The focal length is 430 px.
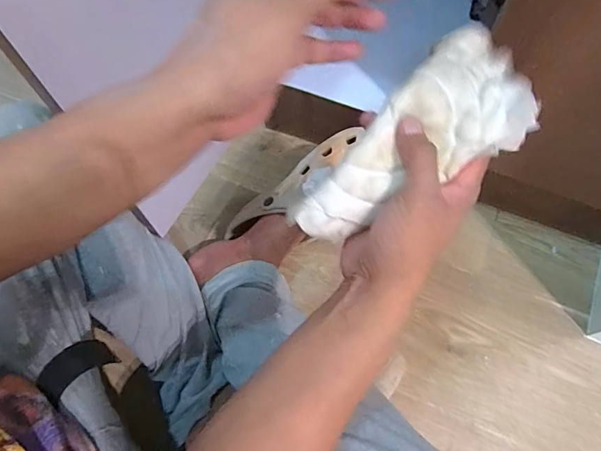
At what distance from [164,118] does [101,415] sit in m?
0.31

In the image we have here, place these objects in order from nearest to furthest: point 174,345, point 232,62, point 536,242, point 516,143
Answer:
point 232,62, point 516,143, point 174,345, point 536,242

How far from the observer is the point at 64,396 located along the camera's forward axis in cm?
37.4

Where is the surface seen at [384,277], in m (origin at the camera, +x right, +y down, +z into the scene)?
(0.056, 0.035, 0.286)

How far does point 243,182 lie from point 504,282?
443mm

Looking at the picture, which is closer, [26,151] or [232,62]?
[232,62]

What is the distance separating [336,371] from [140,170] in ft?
0.59

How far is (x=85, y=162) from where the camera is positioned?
0.24m

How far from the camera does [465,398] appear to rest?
22.86 inches

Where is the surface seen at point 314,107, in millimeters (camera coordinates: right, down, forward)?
(25, -206, 745)

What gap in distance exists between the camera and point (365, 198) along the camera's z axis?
11.96 inches

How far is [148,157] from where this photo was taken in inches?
9.51

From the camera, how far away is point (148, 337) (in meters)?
0.52

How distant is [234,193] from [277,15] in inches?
20.58

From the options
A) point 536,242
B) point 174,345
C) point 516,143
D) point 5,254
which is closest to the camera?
point 5,254

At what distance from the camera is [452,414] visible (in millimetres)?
577

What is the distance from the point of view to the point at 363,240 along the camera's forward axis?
1.015 ft

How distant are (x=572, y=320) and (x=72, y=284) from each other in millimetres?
664

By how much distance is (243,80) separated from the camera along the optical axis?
8.70 inches

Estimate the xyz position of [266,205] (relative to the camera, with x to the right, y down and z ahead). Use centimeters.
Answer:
(-4.7, -2.8, 58.4)

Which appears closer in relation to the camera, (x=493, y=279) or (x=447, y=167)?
(x=447, y=167)

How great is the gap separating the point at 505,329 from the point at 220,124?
0.55 m

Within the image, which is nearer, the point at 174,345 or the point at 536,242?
the point at 174,345
